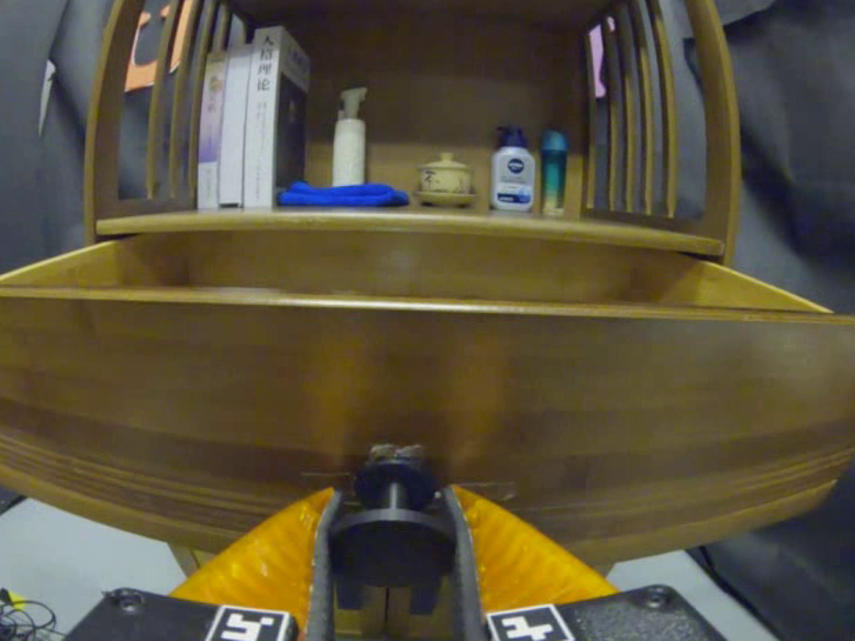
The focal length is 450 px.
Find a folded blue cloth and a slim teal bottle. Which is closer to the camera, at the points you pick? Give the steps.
Folded blue cloth: pixel (341, 193), depth ≈ 49.9 cm
Slim teal bottle: pixel (553, 173), depth ≈ 59.5 cm
Depths: 49.9 < 59.5
Answer: folded blue cloth
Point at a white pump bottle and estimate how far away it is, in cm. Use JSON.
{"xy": [349, 137], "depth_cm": 56.5}
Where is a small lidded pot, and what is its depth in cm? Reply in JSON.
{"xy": [447, 179], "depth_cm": 54.8}
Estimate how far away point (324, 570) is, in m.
0.09
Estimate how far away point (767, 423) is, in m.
0.14
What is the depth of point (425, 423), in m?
0.14
